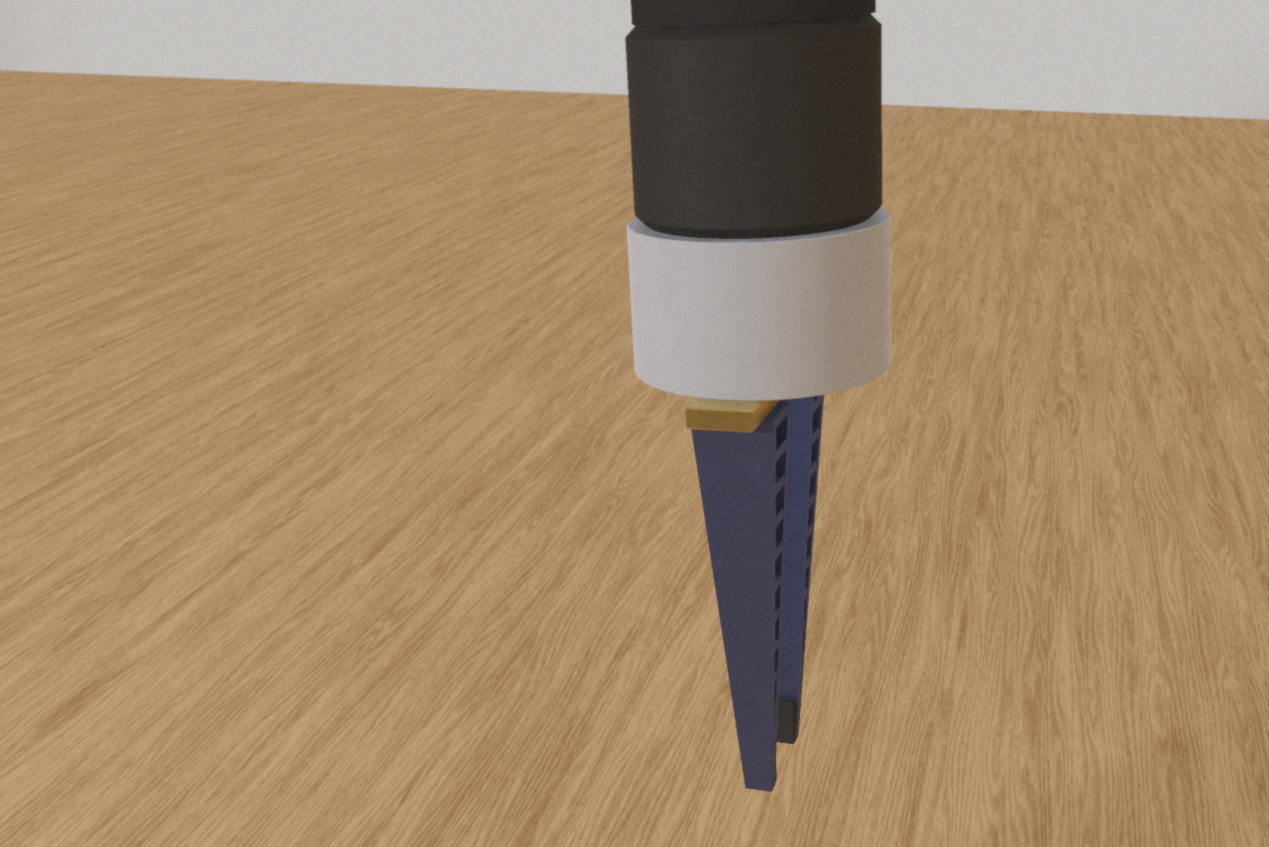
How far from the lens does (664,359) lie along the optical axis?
38.6 centimetres

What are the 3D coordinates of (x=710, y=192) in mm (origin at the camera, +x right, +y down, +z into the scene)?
(19, -58, 366)

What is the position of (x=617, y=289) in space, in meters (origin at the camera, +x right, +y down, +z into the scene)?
(-0.025, -0.193, 2.097)

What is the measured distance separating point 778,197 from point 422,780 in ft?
2.09

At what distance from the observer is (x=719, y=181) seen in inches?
14.33

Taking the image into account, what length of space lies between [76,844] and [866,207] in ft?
2.21

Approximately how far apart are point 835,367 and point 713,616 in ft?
2.51

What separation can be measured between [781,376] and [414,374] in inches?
53.69

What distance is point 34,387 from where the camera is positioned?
1651 mm

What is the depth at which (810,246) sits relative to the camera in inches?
14.41

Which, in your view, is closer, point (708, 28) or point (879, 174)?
point (708, 28)

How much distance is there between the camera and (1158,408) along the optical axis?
160.6 cm

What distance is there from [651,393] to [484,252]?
0.76 metres

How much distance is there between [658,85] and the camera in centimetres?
36.6

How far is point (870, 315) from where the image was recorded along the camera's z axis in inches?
15.06

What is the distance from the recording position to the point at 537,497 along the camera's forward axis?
135.0cm

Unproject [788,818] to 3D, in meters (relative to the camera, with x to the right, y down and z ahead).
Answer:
(0.092, 0.236, 0.874)

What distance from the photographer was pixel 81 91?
14.133 ft

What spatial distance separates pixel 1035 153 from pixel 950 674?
2.50 m
